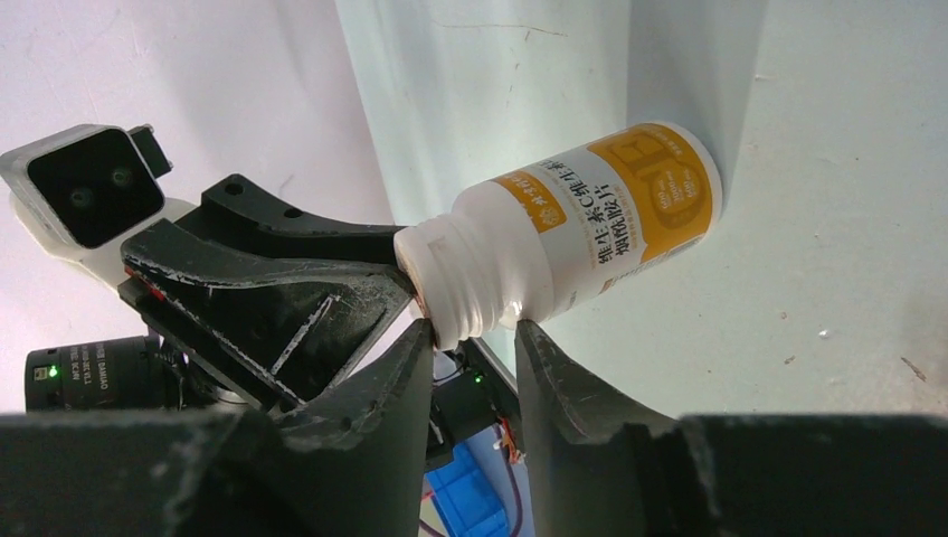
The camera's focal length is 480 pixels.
> Does the pill bottle fit in 0.1 m of space side to side? Return a boolean.
true
> Need depth of the pill bottle from the camera. Use metres. Number only.
0.142
